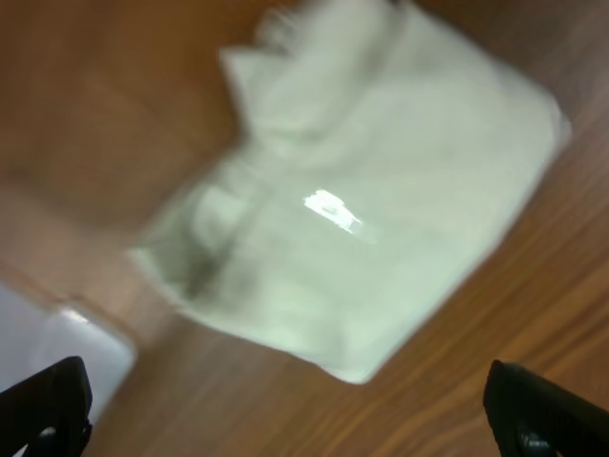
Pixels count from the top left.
For this image, determine the depth of point (x=390, y=300). Report lengths in meters. Answer in JSON. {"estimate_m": 0.226}
Estimate how far from the lens point (x=402, y=326) is. Report lengths in meters. Answer in JSON. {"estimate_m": 0.232}
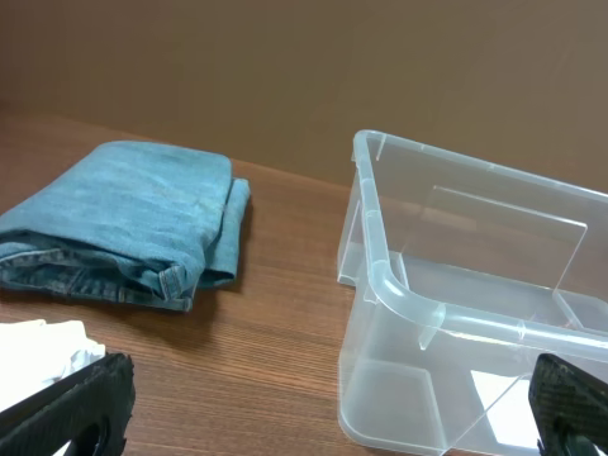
For this image, determine the depth of point (x=508, y=175). Report lengths in meters. Answer in JSON. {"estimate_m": 0.426}
Estimate how far from the lens point (x=417, y=190) is. Report lengths in meters. Answer in JSON. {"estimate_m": 0.441}
